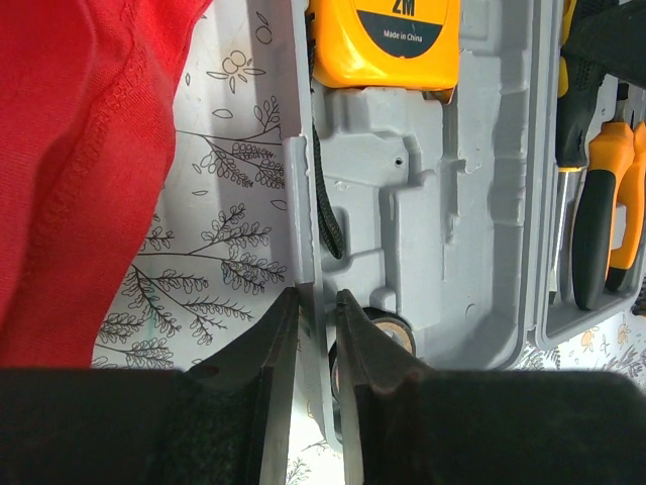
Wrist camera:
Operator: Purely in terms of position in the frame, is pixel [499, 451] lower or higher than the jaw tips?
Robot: lower
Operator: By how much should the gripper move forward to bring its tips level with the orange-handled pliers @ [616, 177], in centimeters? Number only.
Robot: 7.8
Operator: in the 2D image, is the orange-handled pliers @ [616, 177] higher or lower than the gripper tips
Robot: higher
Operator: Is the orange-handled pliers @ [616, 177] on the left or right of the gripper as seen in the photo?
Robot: right
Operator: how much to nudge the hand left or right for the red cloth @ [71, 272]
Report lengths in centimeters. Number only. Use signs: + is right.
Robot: -5.1
